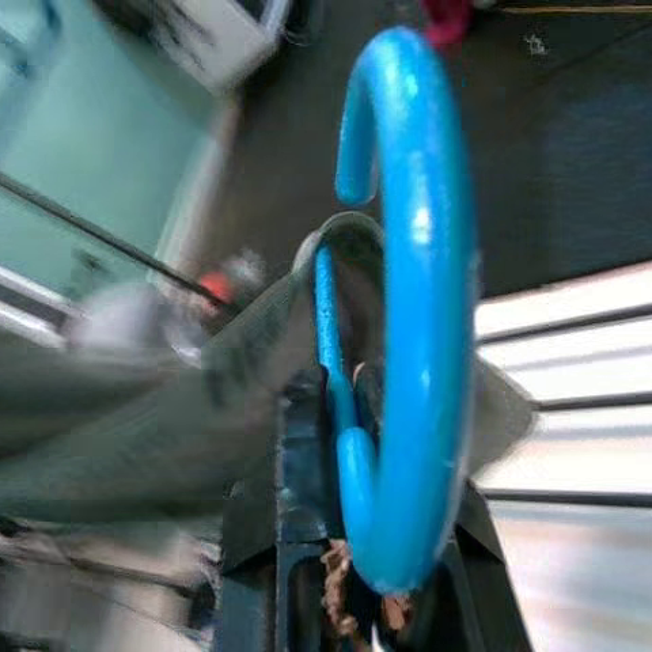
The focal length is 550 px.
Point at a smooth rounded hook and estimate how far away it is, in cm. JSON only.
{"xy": [404, 299], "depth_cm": 4.7}
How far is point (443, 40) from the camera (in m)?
1.235
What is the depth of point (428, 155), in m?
0.047
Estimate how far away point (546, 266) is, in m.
0.834
